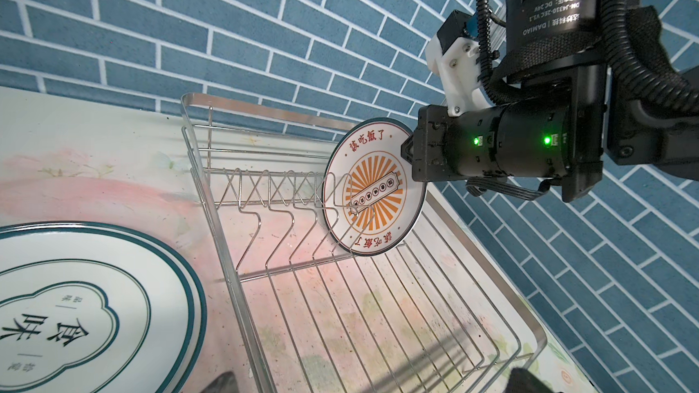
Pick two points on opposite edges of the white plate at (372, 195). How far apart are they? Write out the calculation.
Actual span: about 17.8 cm
Edges: (354, 128), (389, 248)
Apparent span = sqrt((389 - 354)^2 + (248 - 128)^2) = 125 px
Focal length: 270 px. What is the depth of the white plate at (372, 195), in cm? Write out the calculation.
Depth = focal length * actual span / apparent span = 270 * 17.8 / 125 = 38.4 cm
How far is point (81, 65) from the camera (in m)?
0.38
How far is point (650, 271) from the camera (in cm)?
49.5
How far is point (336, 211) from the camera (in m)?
0.42
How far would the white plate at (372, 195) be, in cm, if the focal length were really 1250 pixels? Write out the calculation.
Depth = focal length * actual span / apparent span = 1250 * 17.8 / 125 = 178.0 cm
